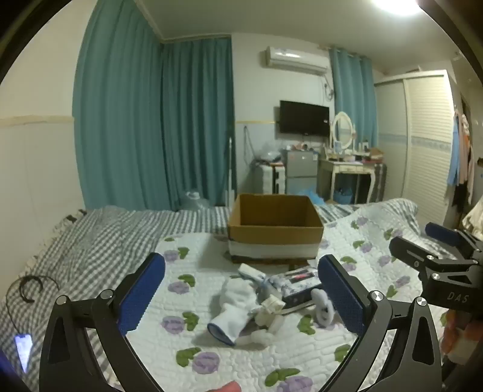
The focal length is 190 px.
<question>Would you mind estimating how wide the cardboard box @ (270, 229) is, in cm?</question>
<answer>20.9 cm</answer>
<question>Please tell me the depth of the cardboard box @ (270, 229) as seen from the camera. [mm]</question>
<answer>386 mm</answer>
